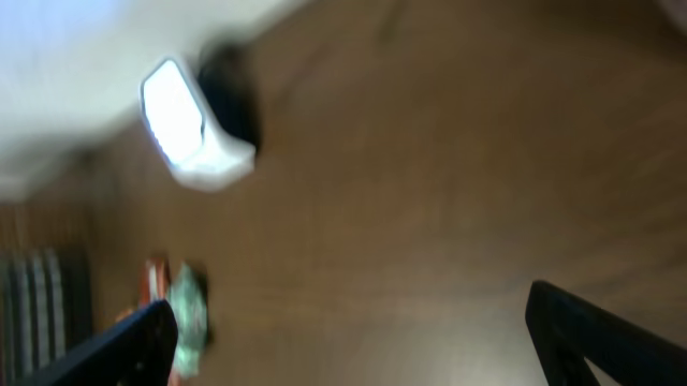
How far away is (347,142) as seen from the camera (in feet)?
1.140

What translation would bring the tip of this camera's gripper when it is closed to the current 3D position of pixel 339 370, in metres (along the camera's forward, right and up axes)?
(0.251, 0.000, -0.144)

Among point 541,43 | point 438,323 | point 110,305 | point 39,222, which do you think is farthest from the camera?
point 39,222

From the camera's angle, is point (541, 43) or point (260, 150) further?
point (260, 150)

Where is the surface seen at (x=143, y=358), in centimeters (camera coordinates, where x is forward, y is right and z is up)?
(8.1, -4.6, -3.9)

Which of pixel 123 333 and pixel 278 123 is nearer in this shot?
pixel 123 333

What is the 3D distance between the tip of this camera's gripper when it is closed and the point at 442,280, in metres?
0.220

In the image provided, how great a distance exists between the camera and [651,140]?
8.78 inches

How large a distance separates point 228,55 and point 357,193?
26.4 cm

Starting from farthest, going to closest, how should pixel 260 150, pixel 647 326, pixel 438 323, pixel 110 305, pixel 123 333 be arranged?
pixel 110 305 → pixel 260 150 → pixel 438 323 → pixel 647 326 → pixel 123 333

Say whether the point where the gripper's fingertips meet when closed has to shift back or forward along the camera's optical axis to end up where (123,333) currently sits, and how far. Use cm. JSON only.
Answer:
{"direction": "back", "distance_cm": 2.2}

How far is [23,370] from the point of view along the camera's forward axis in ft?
1.777

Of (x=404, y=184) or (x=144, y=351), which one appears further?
(x=404, y=184)

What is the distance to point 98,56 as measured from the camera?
0.405 metres

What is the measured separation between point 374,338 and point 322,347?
64mm

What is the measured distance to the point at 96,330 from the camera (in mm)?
632

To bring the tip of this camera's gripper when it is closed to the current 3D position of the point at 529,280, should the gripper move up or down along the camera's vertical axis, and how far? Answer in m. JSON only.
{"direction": "down", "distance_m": 0.031}

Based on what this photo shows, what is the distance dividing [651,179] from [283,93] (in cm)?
33.2

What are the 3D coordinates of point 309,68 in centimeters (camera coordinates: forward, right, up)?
(37.6, -3.3, 13.3)

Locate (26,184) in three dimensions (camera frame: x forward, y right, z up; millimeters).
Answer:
(785, -715, 15)

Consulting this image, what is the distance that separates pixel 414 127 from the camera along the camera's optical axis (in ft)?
1.017

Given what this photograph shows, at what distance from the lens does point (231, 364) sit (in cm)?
43.1

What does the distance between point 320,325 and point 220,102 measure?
0.896 ft

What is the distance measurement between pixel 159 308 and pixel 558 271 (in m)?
0.260

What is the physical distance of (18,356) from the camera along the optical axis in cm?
54.0

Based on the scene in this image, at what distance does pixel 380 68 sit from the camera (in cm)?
32.9

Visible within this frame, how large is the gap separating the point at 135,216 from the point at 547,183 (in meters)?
0.579
